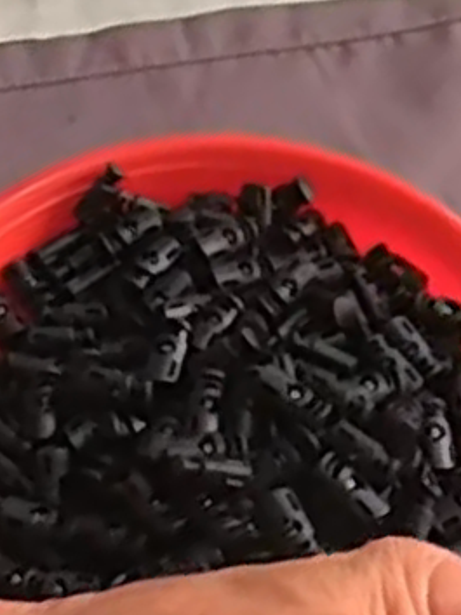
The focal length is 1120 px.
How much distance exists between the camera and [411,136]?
1.683ft

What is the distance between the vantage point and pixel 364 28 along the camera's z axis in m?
0.551

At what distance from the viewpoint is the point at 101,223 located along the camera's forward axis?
46.8cm

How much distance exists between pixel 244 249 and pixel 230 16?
0.152 metres

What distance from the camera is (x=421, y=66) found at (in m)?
0.537

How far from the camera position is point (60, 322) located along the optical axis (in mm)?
439

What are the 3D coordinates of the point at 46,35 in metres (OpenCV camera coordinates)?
(-0.092, -0.135, 0.557)

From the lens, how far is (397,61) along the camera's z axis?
54.1 centimetres

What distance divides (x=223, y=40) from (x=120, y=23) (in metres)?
0.054

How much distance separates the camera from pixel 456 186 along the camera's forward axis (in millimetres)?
495

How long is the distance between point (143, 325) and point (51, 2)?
227mm

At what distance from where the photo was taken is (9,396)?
1.371 feet

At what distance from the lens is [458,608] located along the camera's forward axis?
0.634 feet

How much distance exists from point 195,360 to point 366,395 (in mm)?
63

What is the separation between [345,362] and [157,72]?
0.191 metres

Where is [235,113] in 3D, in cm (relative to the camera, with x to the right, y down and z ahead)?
(0.2, -9.1, 53.0)

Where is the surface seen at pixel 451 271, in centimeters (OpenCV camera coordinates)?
(8.9, -1.4, 45.8)
